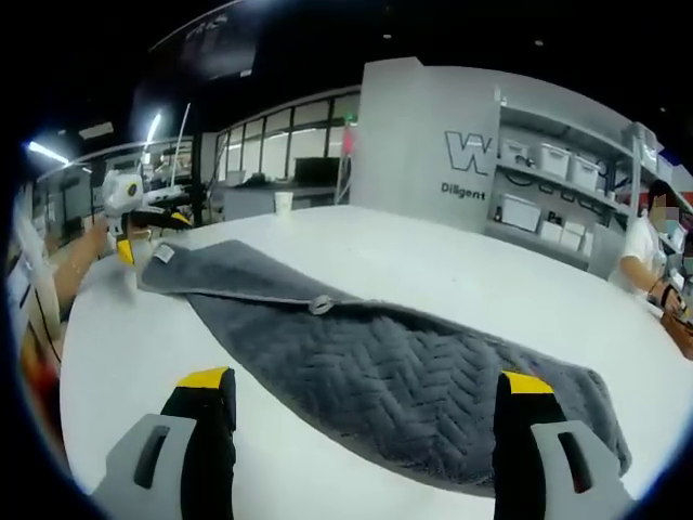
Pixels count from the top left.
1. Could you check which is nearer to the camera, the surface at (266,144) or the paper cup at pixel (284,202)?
paper cup at pixel (284,202)
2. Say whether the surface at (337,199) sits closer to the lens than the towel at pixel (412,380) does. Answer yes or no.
no
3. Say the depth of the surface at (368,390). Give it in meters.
0.162
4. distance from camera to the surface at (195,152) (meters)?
0.549
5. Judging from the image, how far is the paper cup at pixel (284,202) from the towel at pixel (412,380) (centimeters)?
76.0
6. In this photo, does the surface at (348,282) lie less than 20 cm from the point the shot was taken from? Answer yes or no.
no
